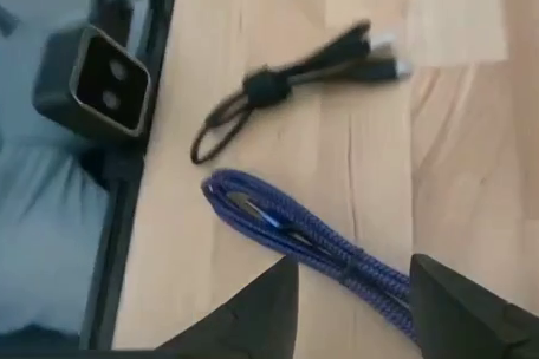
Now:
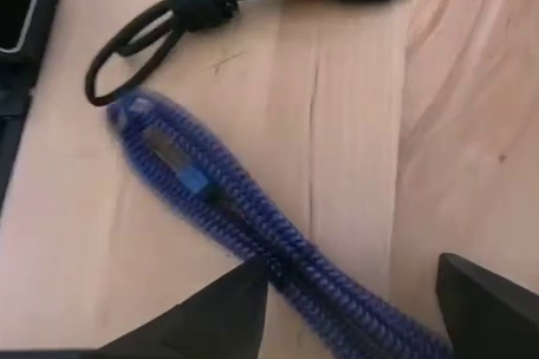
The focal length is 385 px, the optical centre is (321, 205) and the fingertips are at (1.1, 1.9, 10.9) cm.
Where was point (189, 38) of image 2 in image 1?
[257, 112]
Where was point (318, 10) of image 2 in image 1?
[348, 87]
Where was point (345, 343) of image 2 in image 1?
[391, 309]
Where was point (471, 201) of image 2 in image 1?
[464, 211]
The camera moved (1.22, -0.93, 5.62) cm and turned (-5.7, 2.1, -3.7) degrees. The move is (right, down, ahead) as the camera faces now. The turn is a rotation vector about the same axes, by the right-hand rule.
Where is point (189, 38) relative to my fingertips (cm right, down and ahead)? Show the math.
In image 1: (257, 112)
Lens distortion: small
With the camera's turn undone = (257, 112) rotated by (5.7, -2.1, 3.7) degrees = (248, 65)
Parallax in x = 248 − 189 = 59 px
Pixels from centre = 248 − 321 = -73 px
Depth = (focal length × move right − pixels from centre × move ahead) ÷ parallax = (385 × 1.22 − (-73) × 5.62) ÷ 59 = (469.7 − (-410.26)) ÷ 59 = 879.96 ÷ 59 = 14.9 cm
Right of the camera = (x − centre x) × depth ÷ focal length = (189 − 321) × 14.9 ÷ 385 = -5.1 cm
Down from the camera = (y − centre y) × depth ÷ focal length = (38 − 205) × 14.9 ÷ 385 = -6.5 cm
Offset = (right, down, depth) − fingertips = (-5.1, -6.5, 14.9) − (1.1, 1.9, 10.9) = (-6.2, -8.4, 4.0) cm
Would closing now pinch that exact spot? no
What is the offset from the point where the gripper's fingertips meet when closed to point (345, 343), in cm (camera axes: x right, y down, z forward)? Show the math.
In image 1: (391, 309)
Lens distortion: small
With the camera's turn undone = (391, 309) rotated by (5.7, -2.1, 3.7) degrees = (370, 272)
Parallax in y = 272 − 343 = -71 px
Pixels from centre = 272 − 205 = 67 px
Depth = (focal length × move down − pixels from centre × move ahead) ÷ parallax = (385 × (-0.93) − 67 × 5.62) ÷ (-71) = (-358.05 − 376.54) ÷ (-71) = -734.59 ÷ (-71) = 10.3 cm
Right of the camera = (x − centre x) × depth ÷ focal length = (345 − 321) × 10.3 ÷ 385 = 0.6 cm
Down from the camera = (y − centre y) × depth ÷ focal length = (343 − 205) × 10.3 ÷ 385 = 3.7 cm
Offset = (right, down, depth) − fingertips = (0.6, 3.7, 10.3) − (1.1, 1.9, 10.9) = (-0.5, 1.8, -0.6) cm
Would closing now pinch that exact spot? maybe
